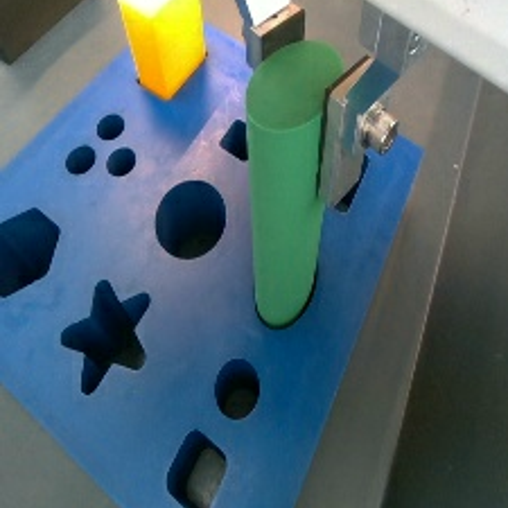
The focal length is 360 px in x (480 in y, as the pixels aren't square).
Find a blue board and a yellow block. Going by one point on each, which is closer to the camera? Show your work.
Blue board: pixel (134, 418), depth ≈ 17.1 cm
Yellow block: pixel (161, 28), depth ≈ 22.6 cm
Depths: 17.1 < 22.6
Answer: blue board
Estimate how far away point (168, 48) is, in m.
0.24
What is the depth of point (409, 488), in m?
0.21
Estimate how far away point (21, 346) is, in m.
0.18
